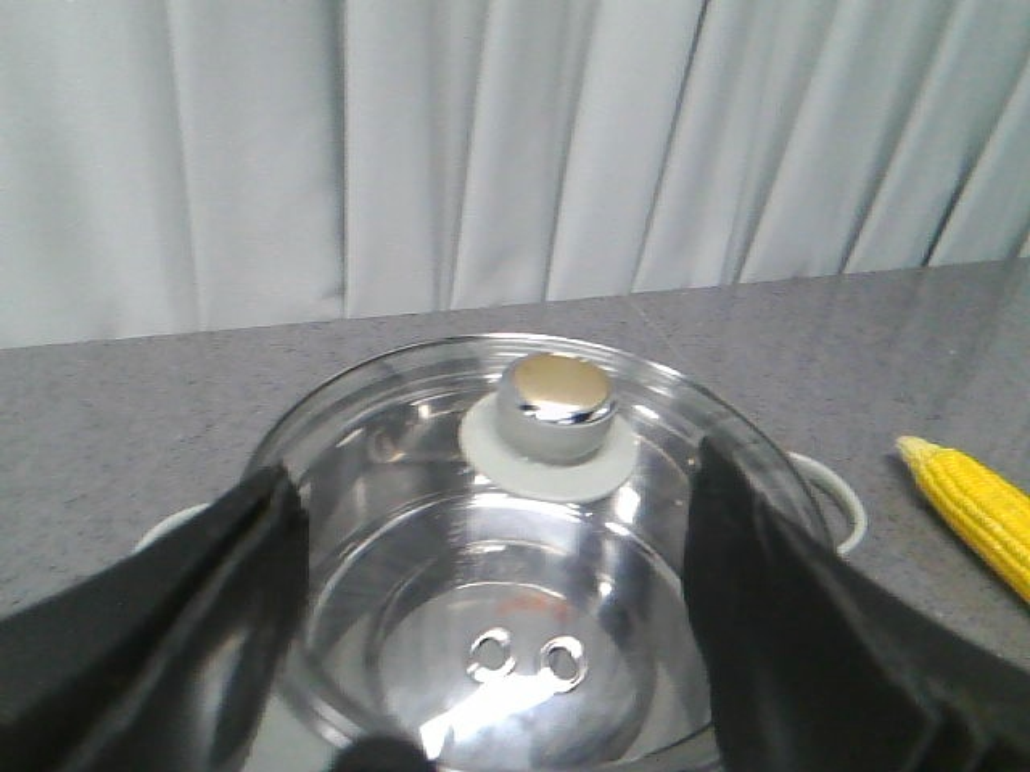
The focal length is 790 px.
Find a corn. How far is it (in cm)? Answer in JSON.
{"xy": [982, 505], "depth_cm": 50.4}
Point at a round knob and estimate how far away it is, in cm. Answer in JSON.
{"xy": [556, 402], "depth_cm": 28.6}
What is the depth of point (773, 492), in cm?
34.4
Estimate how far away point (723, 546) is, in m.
0.104
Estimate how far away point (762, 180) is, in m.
0.768
